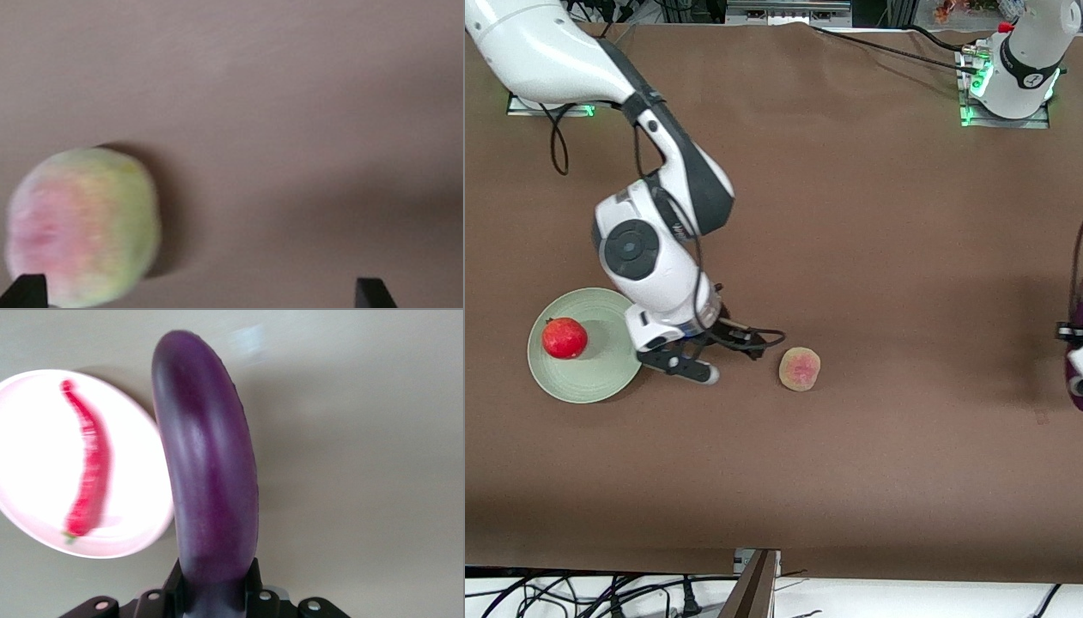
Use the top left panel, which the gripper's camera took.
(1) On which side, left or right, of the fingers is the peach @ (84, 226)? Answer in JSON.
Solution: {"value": "left"}
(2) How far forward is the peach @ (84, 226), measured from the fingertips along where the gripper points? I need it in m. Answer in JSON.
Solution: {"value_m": 0.075}
